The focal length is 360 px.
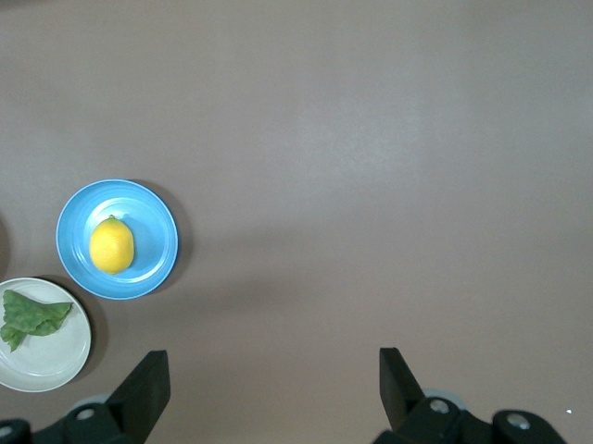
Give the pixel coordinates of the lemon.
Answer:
(111,245)

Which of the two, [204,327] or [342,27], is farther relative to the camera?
[204,327]

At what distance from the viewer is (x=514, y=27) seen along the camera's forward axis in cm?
56.5

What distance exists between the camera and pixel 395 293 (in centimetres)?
61.0

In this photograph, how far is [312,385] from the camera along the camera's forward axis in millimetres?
628

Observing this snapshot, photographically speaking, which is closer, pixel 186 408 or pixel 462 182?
pixel 462 182

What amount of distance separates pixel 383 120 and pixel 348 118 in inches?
2.20

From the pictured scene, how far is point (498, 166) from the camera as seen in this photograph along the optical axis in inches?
23.13

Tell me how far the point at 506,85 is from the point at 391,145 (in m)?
0.208

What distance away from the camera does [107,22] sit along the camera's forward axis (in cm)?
56.7

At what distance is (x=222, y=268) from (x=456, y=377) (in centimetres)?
45.1

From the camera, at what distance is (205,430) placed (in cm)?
63.8

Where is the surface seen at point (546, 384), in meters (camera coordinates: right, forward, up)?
(0.437, 0.627, -0.285)

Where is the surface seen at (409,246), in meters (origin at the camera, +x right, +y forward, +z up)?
(0.185, 0.602, -0.039)

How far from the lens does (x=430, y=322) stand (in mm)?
615

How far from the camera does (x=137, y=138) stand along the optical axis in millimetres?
586

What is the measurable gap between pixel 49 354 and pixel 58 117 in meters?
0.404
